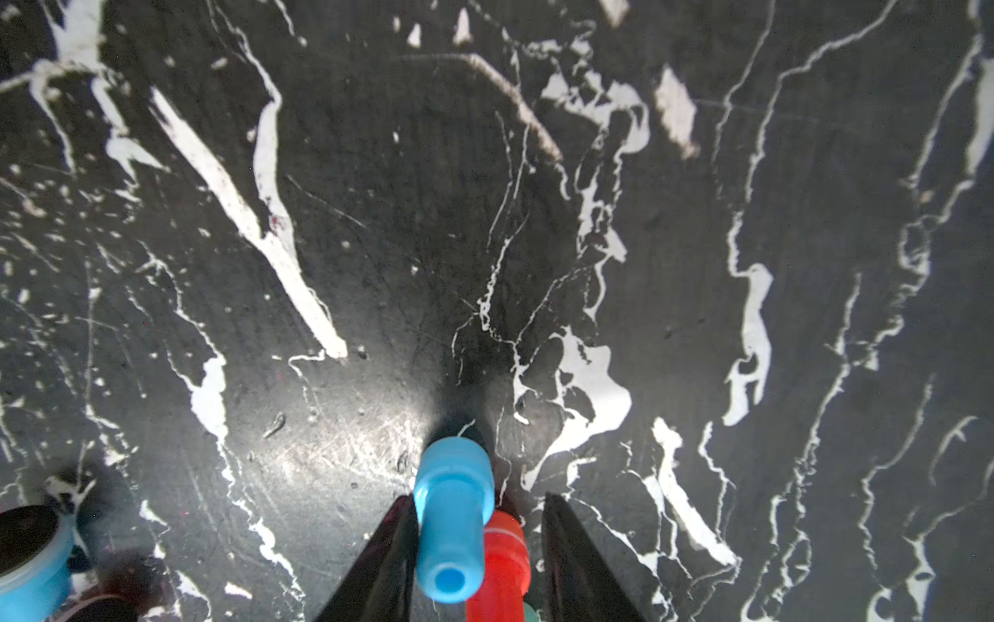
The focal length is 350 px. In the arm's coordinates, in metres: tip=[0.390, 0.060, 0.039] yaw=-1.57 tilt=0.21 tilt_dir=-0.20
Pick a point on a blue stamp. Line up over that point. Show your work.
Blue stamp: at (454, 517)
Spot straight below the gripper: (484, 513)
Error right in the image ≈ -0.009 m
Error up in the image ≈ 0.001 m
Image right, in the arm's axes = (cos(yaw), sin(yaw)) = (cos(-1.57), sin(-1.57)) = (0.001, -1.000)
Image up, in the arm's axes = (-sin(yaw), cos(yaw)) = (1.000, 0.001)
Move = error right × image right + error up × image up = -0.009 × (0.001, -1.000) + 0.001 × (1.000, 0.001) = (0.001, 0.009) m
Target = tip + move = (0.390, 0.060) + (0.001, 0.009) = (0.391, 0.069) m
Length of the move = √(0.001² + 0.009²) = 0.009 m
Lined up before moving (within 0.02 m)? 0.009 < 0.02, so yes
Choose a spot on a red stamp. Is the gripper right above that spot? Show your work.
Red stamp: at (503, 560)
Spot straight below the gripper: (484, 513)
Error right in the image ≈ 0.007 m
Error up in the image ≈ -0.028 m
Image right, in the arm's axes = (cos(yaw), sin(yaw)) = (cos(-1.57), sin(-1.57)) = (0.001, -1.000)
Image up, in the arm's axes = (-sin(yaw), cos(yaw)) = (1.000, 0.001)
Move = error right × image right + error up × image up = 0.007 × (0.001, -1.000) + (-0.028) × (1.000, 0.001) = (-0.028, -0.007) m
Target = tip + move = (0.390, 0.060) + (-0.028, -0.007) = (0.362, 0.053) m
Length of the move = √((-0.028)² + (-0.007)²) = 0.029 m
Lined up (within 0.02 m)? 0.029 ≥ 0.02, so no
